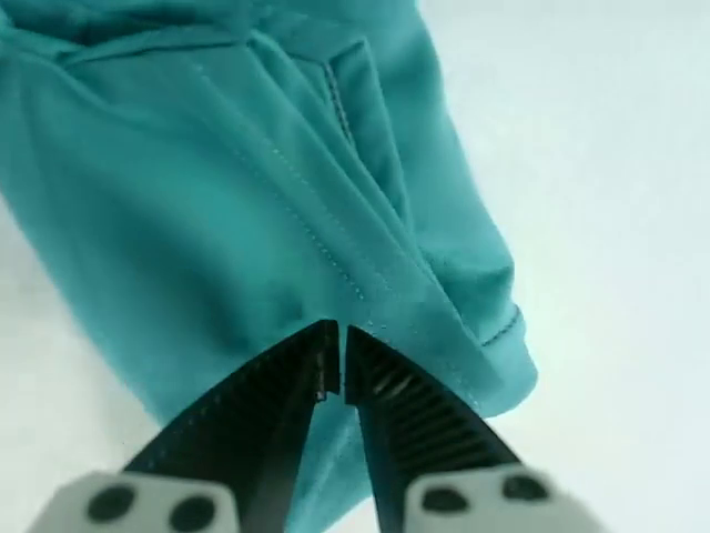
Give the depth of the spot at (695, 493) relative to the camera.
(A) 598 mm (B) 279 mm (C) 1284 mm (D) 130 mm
B

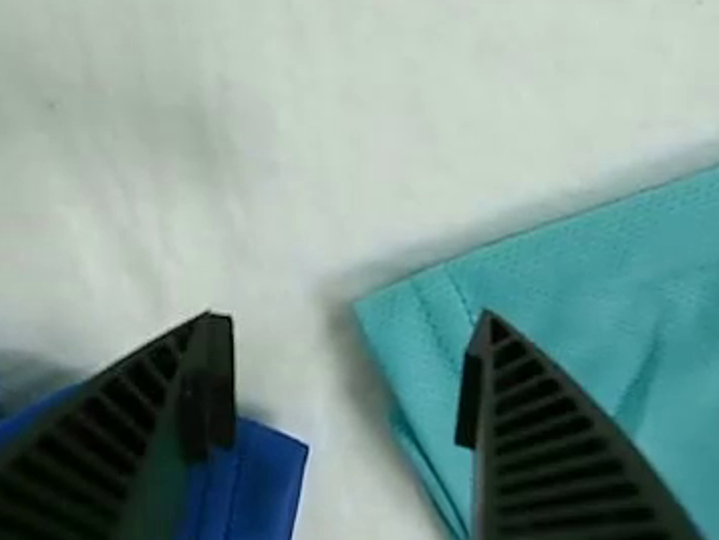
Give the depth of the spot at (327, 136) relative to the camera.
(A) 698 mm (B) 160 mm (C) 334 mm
B

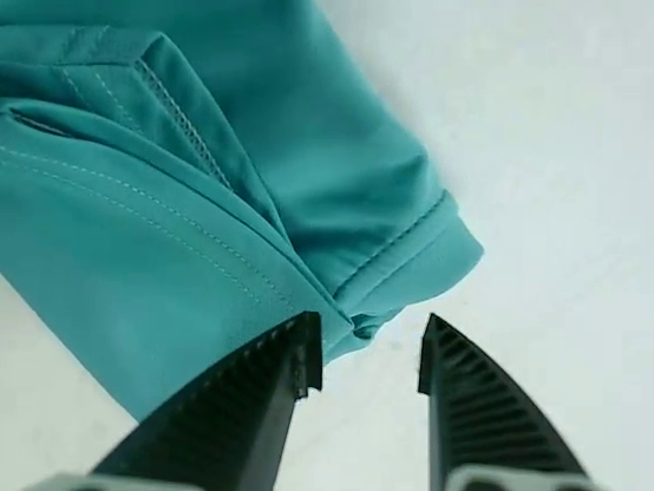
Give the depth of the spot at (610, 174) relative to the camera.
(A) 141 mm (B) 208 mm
B

